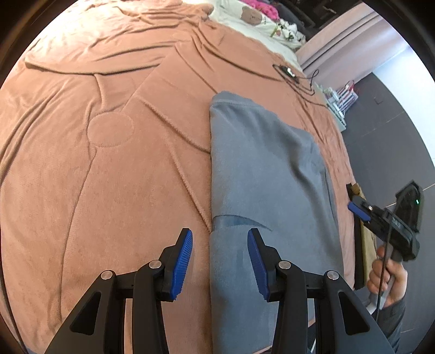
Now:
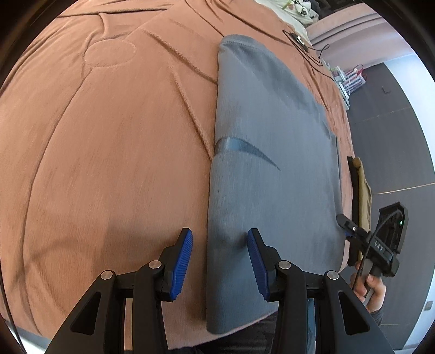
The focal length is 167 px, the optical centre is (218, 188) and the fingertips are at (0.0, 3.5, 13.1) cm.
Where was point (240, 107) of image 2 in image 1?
[232, 180]
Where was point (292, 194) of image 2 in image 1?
[285, 250]
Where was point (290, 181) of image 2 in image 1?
[282, 239]
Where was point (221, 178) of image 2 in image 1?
[218, 251]
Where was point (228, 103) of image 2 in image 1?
[221, 178]
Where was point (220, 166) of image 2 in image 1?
[216, 241]
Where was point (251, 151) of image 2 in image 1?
[242, 222]
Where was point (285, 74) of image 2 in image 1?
[274, 125]
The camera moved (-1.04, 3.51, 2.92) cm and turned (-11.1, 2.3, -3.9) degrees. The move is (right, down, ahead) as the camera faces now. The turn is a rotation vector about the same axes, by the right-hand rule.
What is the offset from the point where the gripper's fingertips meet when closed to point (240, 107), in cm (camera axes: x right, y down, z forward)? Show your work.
Same point in image 1: (232, 180)
Lens distortion: too large to triangulate
Estimated depth ≈ 14.8 cm
Right of the camera ≈ 2.1 cm
Down from the camera ≈ -7.9 cm
From the fingertips = (right, down, depth) - fingertips = (2.1, -7.9, 14.8) - (0.0, 3.5, 13.1) = (2.1, -11.4, 1.7) cm
Would the fingertips close on that exact spot? no
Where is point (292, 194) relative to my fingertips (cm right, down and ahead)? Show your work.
Same point in image 1: (285, 250)
Lens distortion: too large to triangulate
Estimated depth ≈ 17.4 cm
Right of the camera ≈ 8.4 cm
Down from the camera ≈ 0.7 cm
From the fingertips = (right, down, depth) - fingertips = (8.4, 0.7, 17.4) - (0.0, 3.5, 13.1) = (8.4, -2.8, 4.3) cm
Would the fingertips close on that exact spot? no
